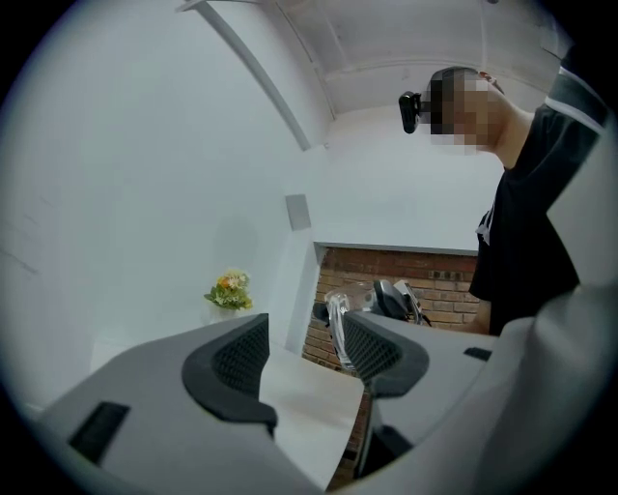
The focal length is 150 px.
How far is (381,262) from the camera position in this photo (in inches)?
32.67

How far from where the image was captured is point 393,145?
0.915 m

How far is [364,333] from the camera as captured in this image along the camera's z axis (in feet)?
0.238

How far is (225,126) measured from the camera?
47.7cm

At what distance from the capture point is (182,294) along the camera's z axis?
40.3cm

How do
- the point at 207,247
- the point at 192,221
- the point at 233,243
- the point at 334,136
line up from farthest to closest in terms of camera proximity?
the point at 334,136, the point at 233,243, the point at 207,247, the point at 192,221

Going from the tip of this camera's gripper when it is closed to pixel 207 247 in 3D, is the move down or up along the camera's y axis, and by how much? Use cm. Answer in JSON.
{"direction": "up", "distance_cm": 5.0}

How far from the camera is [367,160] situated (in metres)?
0.963

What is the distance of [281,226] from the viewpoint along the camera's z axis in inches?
33.98

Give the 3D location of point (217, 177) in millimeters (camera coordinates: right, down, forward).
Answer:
(-367, -281, 500)

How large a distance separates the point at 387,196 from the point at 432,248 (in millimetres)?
398

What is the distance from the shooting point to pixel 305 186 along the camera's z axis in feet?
2.713

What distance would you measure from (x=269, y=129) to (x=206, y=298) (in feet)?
3.011

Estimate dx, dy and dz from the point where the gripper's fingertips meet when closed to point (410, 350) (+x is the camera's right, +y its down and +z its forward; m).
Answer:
(0.034, -0.011, -0.064)

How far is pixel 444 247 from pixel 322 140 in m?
1.266

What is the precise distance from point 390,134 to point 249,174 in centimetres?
119.5

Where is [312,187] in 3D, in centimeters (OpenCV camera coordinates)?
(2.1, -37.6, 87.5)

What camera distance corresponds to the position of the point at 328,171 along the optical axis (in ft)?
3.542

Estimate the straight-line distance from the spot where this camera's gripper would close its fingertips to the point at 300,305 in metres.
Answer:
0.770

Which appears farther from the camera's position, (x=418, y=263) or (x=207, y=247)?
(x=418, y=263)

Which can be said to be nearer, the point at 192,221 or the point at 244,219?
the point at 192,221

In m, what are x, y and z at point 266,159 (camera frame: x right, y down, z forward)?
(-0.237, -0.486, 0.717)

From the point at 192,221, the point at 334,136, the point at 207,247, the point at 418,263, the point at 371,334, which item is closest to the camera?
the point at 371,334

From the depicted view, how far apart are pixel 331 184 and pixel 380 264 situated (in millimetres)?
659

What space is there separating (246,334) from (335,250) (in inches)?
37.35

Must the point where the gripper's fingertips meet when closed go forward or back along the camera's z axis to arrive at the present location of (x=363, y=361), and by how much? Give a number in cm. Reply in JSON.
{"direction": "back", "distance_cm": 3.8}

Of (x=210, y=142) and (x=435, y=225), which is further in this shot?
(x=435, y=225)
